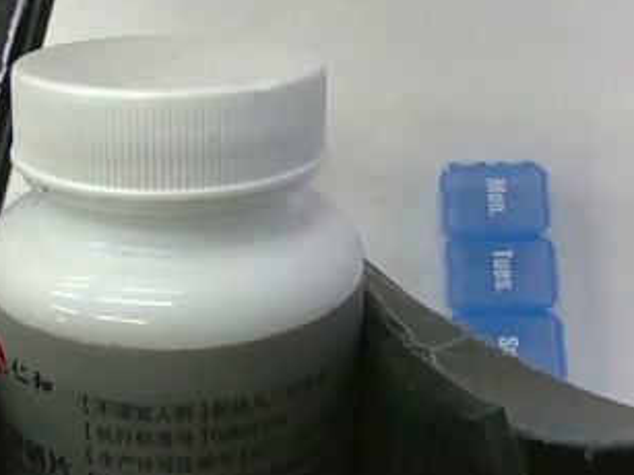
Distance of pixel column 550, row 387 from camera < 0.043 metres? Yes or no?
No.

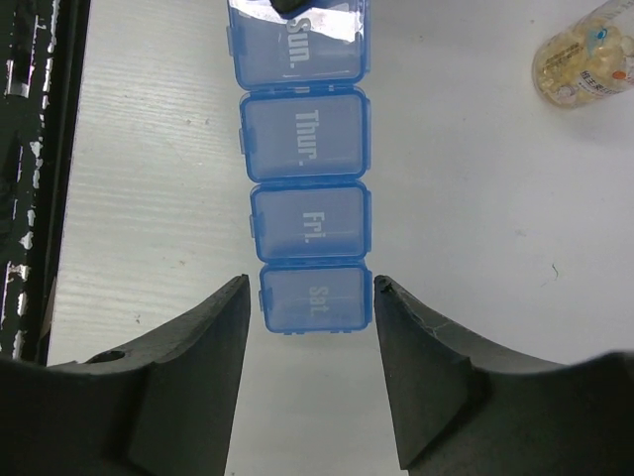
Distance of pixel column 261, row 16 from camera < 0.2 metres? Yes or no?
Yes.

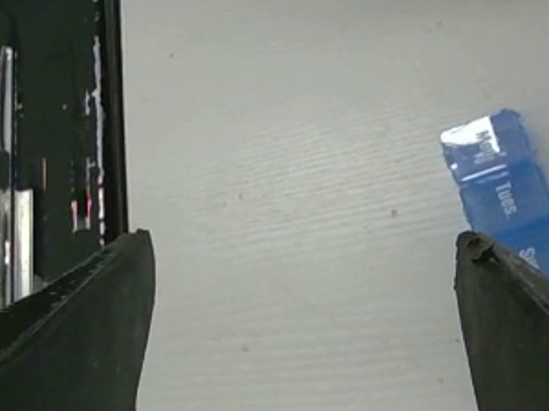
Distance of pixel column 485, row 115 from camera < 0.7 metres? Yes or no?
Yes.

